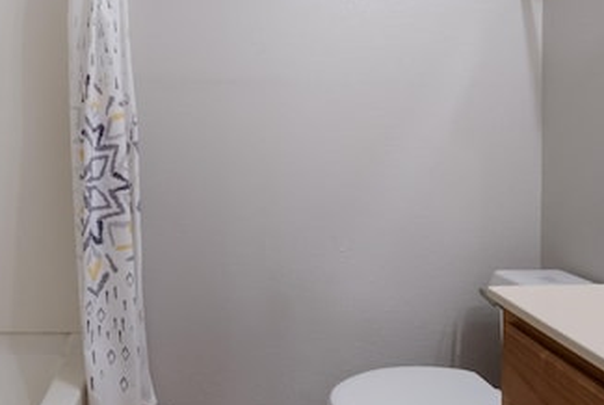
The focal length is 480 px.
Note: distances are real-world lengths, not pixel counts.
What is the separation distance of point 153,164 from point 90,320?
0.50 m

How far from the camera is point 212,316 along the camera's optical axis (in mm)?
1551

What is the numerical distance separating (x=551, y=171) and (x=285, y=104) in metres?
0.84

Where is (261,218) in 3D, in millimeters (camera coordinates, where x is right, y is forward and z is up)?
(-145, 1535, -44)

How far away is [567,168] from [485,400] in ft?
2.38

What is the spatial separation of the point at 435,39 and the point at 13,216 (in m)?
1.44

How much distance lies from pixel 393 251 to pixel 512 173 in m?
0.45

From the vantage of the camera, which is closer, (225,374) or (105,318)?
(105,318)

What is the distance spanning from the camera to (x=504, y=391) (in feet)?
3.02

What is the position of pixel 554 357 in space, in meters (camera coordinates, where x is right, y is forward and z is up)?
(0.33, 0.78, -0.21)

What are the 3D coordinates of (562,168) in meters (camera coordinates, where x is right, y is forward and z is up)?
(0.74, 1.60, 0.12)

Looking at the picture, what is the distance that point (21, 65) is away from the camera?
1.31 m

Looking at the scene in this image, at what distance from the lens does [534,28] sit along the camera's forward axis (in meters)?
1.62

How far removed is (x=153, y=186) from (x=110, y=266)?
32 cm

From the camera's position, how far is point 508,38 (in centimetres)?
161

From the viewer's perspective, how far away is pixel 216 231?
1511 mm

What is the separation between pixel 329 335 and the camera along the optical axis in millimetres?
1631

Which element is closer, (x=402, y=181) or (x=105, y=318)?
(x=105, y=318)

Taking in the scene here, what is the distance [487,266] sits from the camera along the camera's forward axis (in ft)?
5.55

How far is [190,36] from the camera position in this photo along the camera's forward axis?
4.62ft

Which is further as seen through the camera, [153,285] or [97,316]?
[153,285]
